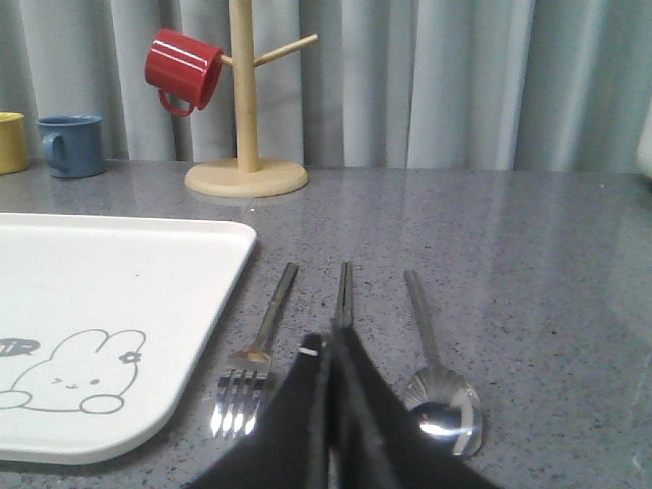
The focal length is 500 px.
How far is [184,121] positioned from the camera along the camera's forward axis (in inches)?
28.90

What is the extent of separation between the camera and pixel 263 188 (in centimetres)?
57.3

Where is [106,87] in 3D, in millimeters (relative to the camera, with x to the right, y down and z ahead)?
(-306, -206, 716)

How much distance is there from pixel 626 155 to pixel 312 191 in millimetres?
431

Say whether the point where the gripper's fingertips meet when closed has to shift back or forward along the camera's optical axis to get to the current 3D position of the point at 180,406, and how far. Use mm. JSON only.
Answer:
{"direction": "forward", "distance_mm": 129}

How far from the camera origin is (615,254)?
16.81 inches

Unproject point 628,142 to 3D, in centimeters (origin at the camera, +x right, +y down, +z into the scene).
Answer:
(40.5, -12.0, 67.1)

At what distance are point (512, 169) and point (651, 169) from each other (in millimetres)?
162

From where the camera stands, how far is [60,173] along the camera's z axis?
24.60 inches

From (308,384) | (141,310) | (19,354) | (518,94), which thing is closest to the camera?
(308,384)

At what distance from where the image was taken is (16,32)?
0.687 metres

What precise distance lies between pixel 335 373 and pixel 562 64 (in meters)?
0.676

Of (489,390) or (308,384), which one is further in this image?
(489,390)

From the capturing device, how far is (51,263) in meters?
0.391

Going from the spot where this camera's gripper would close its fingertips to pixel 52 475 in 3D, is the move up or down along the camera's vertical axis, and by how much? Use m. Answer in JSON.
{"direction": "down", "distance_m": 0.068}

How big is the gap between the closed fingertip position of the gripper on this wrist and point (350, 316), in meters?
0.211

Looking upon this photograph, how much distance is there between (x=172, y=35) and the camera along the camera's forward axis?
1.883ft

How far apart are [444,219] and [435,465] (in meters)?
0.456

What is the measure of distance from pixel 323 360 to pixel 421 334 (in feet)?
0.723

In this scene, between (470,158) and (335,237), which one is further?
(470,158)

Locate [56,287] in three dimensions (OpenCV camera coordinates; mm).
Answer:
(-187, 39, 356)

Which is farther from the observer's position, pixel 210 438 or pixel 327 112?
pixel 327 112

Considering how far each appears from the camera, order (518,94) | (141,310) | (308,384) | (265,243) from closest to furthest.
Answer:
(308,384) → (141,310) → (265,243) → (518,94)

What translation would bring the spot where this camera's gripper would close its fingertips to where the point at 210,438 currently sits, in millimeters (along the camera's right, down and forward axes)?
(-53, 60, 110)

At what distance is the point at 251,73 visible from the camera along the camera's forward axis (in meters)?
0.579

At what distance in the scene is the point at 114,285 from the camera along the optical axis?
35.9 centimetres

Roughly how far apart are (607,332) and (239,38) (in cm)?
45.7
